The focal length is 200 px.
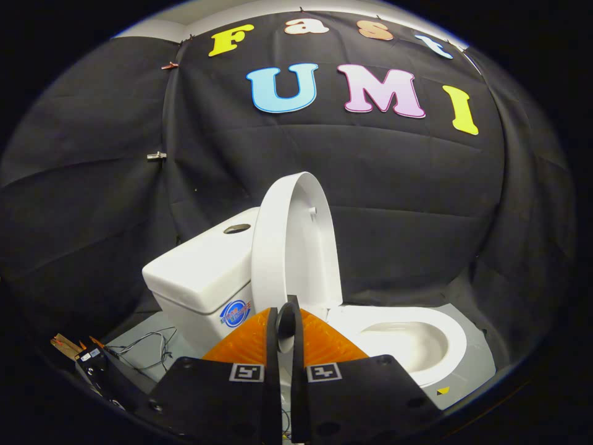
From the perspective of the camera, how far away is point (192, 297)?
155 mm

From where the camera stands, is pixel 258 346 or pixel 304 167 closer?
pixel 258 346

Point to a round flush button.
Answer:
[236, 228]

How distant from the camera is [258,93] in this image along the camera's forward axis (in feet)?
2.271

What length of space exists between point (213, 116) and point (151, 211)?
58.3 cm

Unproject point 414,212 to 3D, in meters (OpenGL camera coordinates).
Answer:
(0.488, 0.053, -0.736)

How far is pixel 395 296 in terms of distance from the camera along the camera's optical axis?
2.873ft

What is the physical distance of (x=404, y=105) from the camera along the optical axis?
613mm

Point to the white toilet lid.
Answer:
[296,247]

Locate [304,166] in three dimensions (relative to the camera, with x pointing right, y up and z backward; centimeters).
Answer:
(3.1, 24.6, -74.9)

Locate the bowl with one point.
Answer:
[411, 343]

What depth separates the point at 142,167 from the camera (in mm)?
718

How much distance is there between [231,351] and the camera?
8.0 centimetres

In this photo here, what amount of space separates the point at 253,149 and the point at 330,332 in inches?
31.12

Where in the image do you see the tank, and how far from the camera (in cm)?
(198, 274), 17.6 cm

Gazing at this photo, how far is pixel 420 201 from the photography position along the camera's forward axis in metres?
0.716

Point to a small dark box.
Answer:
[93,361]

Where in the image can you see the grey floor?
[473, 364]

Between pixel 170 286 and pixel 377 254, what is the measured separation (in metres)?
0.819

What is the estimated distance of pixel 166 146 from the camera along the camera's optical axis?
2.593 feet

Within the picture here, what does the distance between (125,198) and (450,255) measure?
5.110 ft

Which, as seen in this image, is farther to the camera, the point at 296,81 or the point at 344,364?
the point at 296,81
